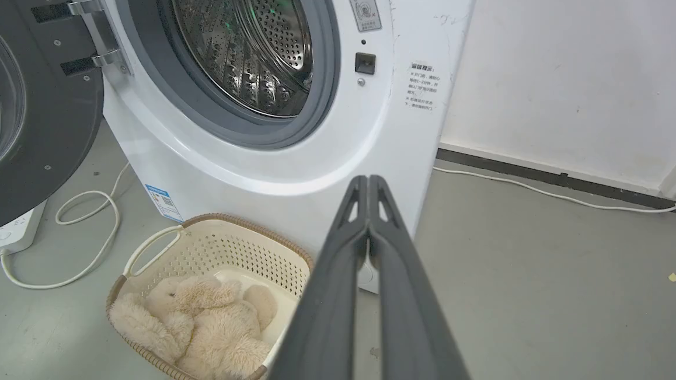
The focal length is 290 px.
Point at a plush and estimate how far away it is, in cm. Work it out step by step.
Pixel: (192, 322)
Edges: (110, 310), (260, 338)
Size in the image = sqrt((260 - 110)^2 + (338 - 310)^2) = 153 px
Actual size: about 21.9 cm
Distance = focal length * actual size / size in the image = 290 * 21.9 / 153 = 41.5 cm
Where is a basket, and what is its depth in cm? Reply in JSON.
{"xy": [223, 247], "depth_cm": 60.5}
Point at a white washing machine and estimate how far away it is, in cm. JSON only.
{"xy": [262, 66], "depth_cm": 47.2}
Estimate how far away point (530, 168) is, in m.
0.866
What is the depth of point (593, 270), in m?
0.659
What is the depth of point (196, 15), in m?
0.465
